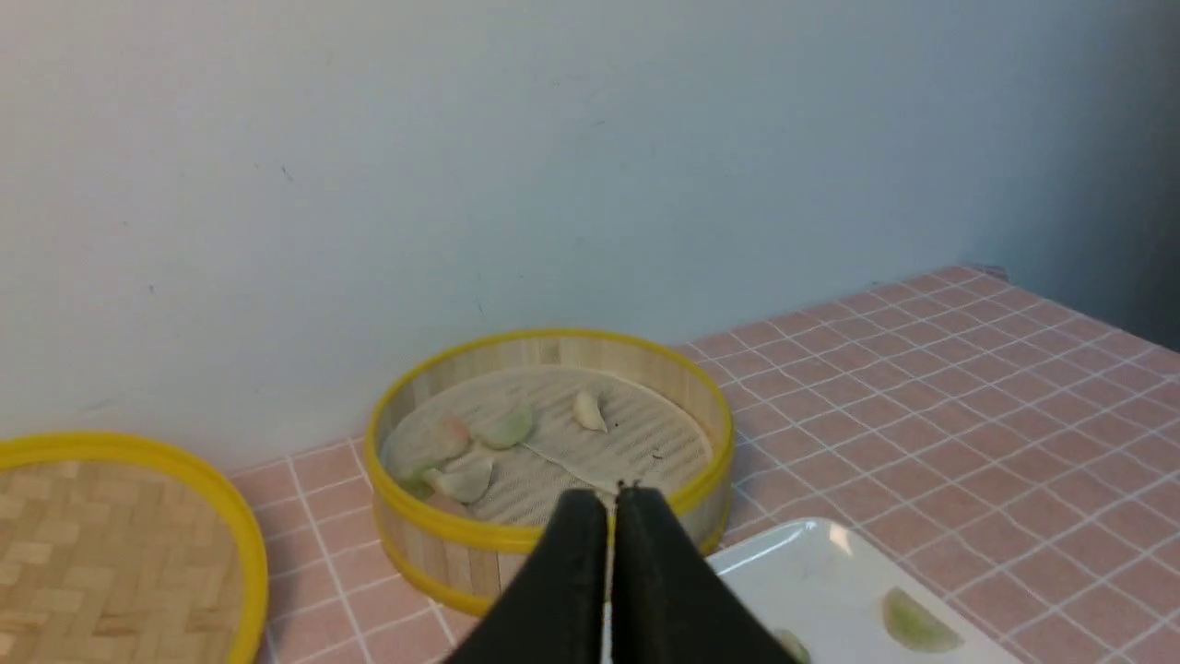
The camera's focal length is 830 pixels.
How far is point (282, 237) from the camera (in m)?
0.593
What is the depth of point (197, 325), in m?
0.590
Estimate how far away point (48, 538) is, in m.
0.522
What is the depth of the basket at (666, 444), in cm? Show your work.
Real size ≈ 25.6 cm
Edge pixels: (373, 505), (727, 409)
Apparent size = √((727 - 373)² + (505 - 409)²) = 367 px
Depth = focal length × real size / apparent size = 830 × 25.6 / 367 = 57.9 cm
